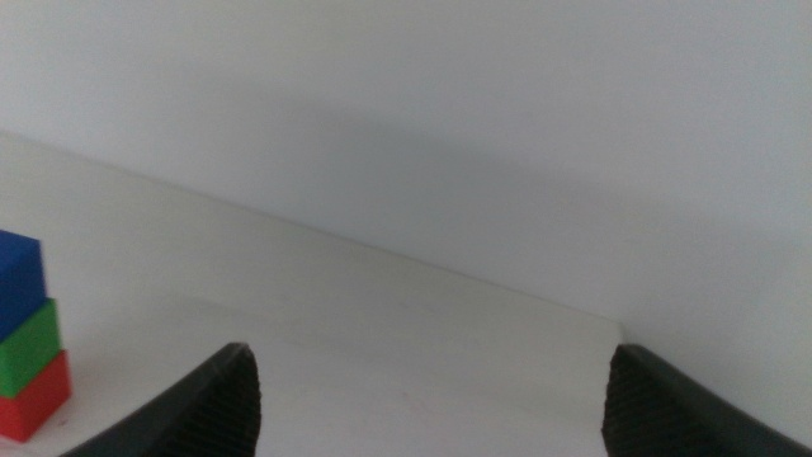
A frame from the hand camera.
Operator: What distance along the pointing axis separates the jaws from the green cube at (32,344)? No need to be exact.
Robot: 24 centimeters
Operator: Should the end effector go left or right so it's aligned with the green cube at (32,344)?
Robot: left
